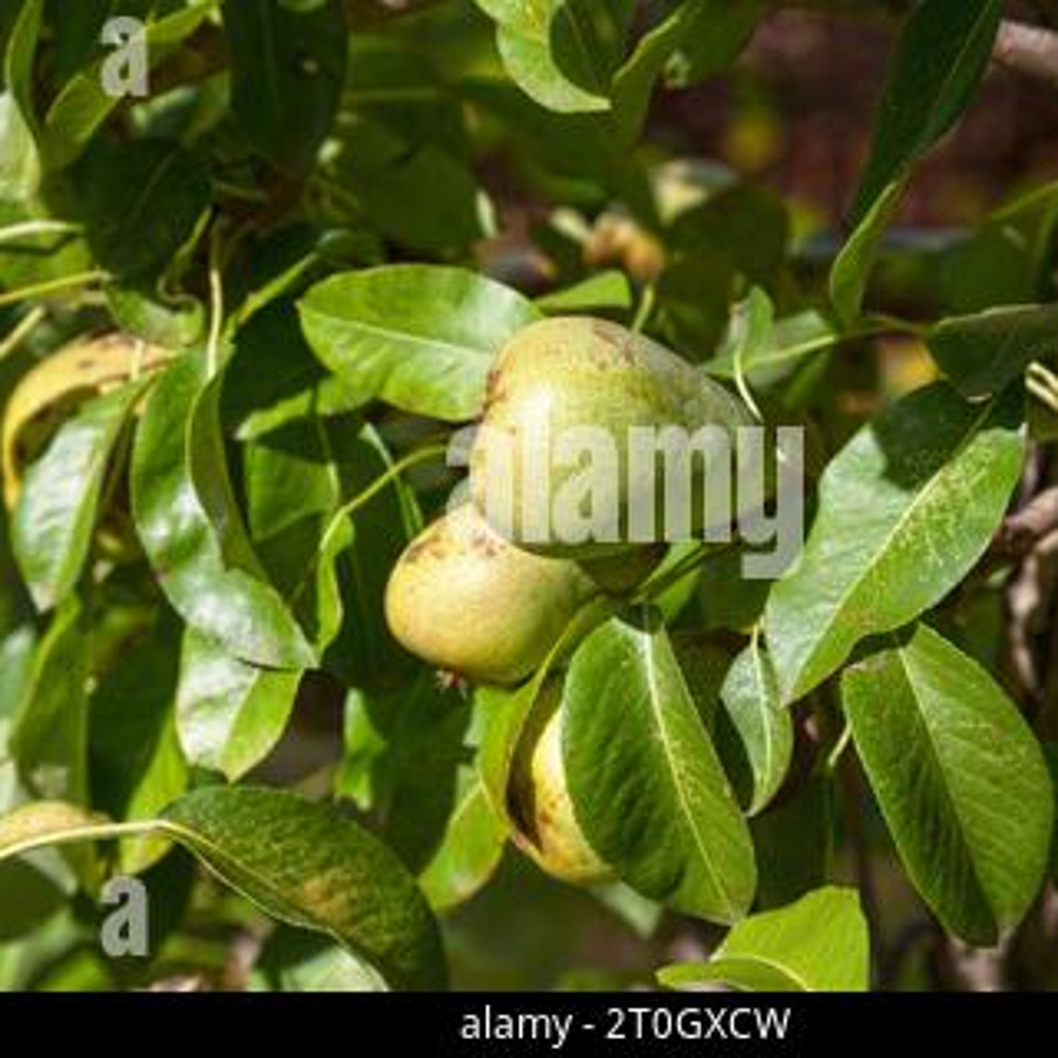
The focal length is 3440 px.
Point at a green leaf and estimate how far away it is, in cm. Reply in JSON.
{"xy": [953, 781], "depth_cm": 87.8}
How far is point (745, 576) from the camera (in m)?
0.916
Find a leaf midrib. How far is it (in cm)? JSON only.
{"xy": [900, 527], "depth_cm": 88.2}
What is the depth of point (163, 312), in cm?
103.0
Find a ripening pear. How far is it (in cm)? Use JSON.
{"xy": [606, 441], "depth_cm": 88.0}
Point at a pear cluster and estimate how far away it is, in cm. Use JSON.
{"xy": [547, 576], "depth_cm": 91.9}
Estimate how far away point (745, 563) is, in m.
0.916
